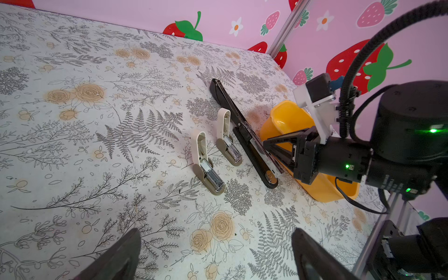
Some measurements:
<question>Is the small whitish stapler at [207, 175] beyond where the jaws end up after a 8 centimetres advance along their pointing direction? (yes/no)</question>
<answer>Yes.</answer>
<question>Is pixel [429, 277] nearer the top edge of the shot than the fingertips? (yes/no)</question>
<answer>No.</answer>
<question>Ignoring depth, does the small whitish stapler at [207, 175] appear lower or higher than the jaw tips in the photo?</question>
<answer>Higher.</answer>
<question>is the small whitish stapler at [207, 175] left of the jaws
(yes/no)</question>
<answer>Yes.</answer>
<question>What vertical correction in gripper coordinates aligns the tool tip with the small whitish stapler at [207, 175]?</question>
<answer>7.2 centimetres down.</answer>
